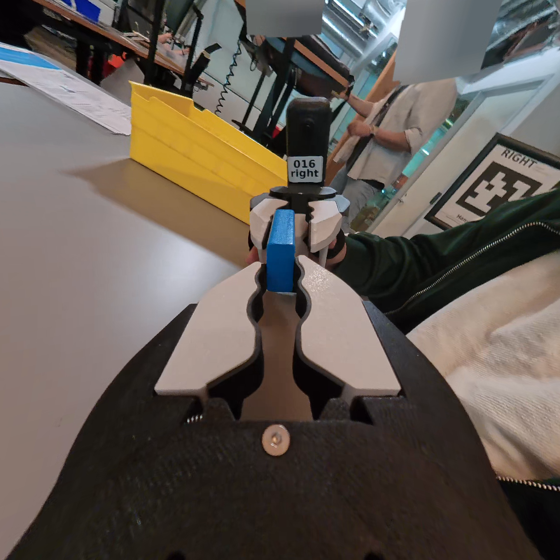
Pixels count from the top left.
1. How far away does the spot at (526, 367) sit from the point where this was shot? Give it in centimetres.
Approx. 22.3 centimetres.
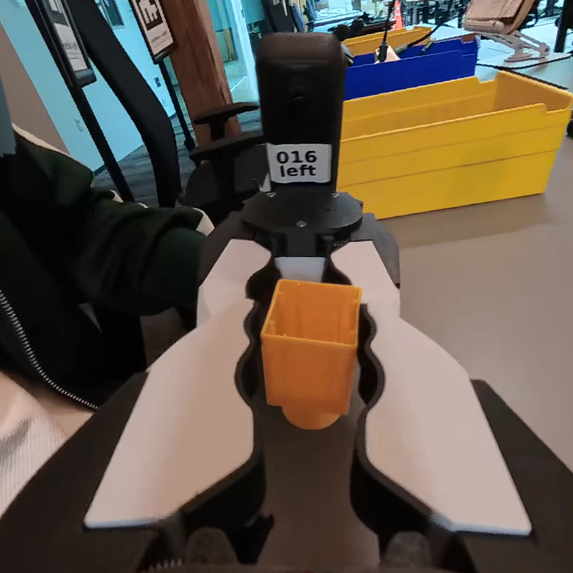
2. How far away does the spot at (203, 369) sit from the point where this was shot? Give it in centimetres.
Approx. 9.6 centimetres.
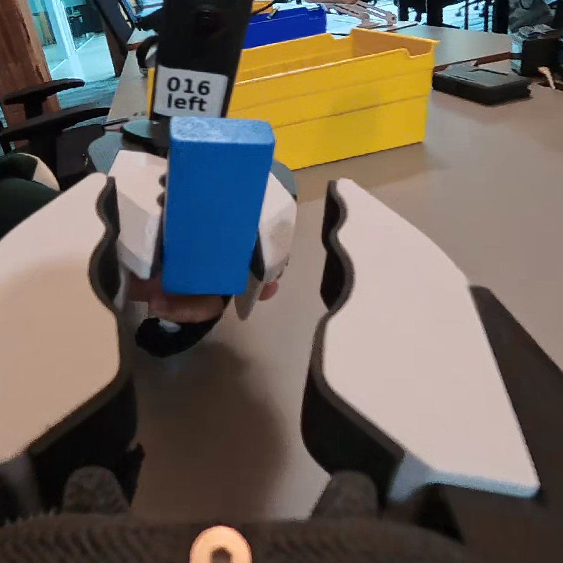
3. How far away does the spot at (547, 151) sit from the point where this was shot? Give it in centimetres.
Approx. 48.4 centimetres.
